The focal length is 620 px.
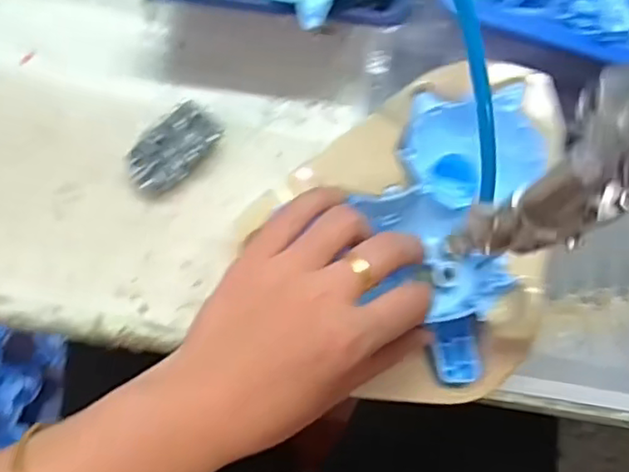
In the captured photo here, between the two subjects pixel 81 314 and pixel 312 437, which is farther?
pixel 312 437

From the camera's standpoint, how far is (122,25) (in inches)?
14.49

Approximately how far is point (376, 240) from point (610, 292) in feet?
0.584

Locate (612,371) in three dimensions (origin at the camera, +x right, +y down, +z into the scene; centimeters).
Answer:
(17.7, 8.0, 36.8)

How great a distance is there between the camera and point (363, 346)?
260 millimetres

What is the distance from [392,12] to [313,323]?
0.570ft

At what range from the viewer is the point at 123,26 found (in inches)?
14.49

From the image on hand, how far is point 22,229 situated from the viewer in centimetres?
35.0

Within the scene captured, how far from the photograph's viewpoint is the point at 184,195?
0.360 meters

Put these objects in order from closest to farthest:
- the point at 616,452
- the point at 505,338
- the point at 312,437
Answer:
1. the point at 505,338
2. the point at 312,437
3. the point at 616,452

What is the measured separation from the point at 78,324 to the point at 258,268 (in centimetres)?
12.8

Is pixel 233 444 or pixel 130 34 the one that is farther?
pixel 130 34

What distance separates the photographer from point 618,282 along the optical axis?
37.2 cm

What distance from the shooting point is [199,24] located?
14.68 inches

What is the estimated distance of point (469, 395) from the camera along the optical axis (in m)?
0.320

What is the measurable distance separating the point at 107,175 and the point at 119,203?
17mm

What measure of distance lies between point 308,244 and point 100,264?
0.144 m

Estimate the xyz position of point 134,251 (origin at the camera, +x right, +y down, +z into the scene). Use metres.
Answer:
(-0.103, 0.009, 0.354)

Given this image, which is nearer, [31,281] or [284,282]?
[284,282]

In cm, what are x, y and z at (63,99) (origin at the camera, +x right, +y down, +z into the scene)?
(-14.7, -8.0, 36.3)

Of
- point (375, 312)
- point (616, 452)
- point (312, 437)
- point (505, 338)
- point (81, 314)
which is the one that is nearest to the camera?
point (375, 312)

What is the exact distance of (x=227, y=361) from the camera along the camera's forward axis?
26.9 centimetres

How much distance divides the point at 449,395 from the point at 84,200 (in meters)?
0.230
